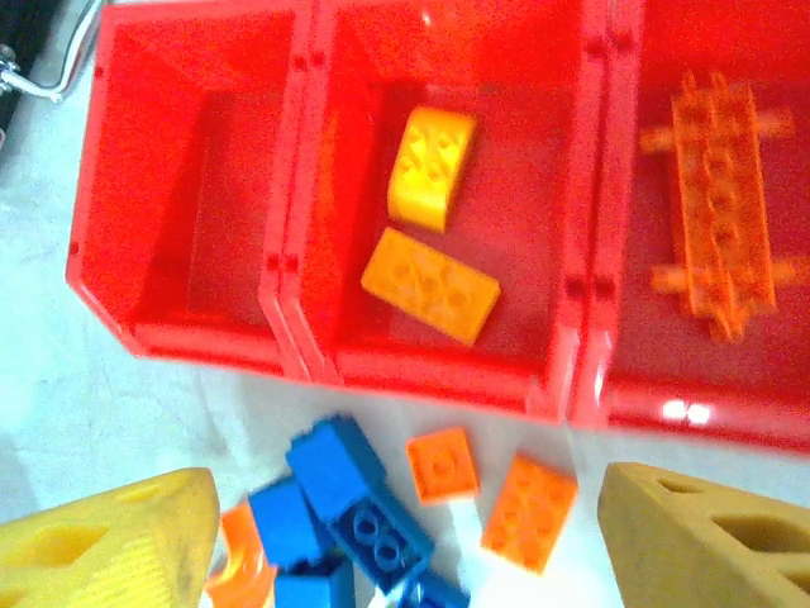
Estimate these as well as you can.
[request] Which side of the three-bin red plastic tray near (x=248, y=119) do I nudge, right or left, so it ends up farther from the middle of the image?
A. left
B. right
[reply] B
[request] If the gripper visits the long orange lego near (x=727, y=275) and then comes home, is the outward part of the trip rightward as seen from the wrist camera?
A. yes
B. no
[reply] A
